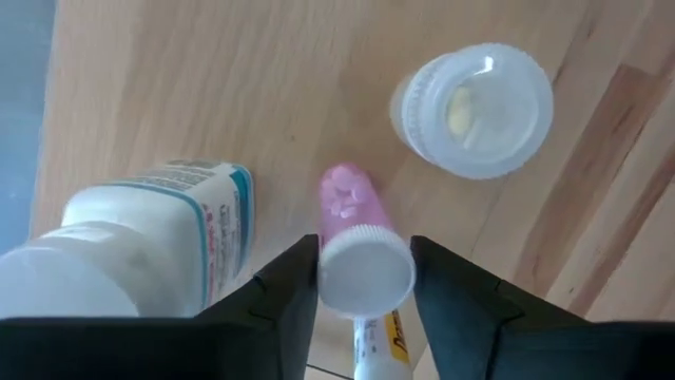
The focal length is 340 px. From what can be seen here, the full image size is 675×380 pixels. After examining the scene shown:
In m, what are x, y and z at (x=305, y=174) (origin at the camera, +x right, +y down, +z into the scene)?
(-0.014, -0.008, 0.145)

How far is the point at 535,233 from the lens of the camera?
0.996 feet

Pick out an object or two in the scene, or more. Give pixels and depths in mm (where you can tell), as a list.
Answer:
- clear wide bottle [476,106]
- teal label [224,227]: 110 mm
- white cap [365,268]: 91 mm

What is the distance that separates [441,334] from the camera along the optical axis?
8.3cm

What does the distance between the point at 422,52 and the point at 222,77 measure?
7.9 cm

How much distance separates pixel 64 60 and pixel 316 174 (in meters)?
0.112

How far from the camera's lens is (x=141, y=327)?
3.4cm

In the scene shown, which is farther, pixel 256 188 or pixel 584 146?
pixel 584 146

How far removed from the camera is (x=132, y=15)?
131mm

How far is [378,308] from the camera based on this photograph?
0.094 m

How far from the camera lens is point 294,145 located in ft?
0.465

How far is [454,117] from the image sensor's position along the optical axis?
7.7cm

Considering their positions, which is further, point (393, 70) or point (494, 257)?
point (494, 257)

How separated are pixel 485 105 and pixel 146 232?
8.6 centimetres

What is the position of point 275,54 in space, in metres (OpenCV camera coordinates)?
(-0.025, -0.054, 0.133)

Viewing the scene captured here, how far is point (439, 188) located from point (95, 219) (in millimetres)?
119

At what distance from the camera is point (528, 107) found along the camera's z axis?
0.076m
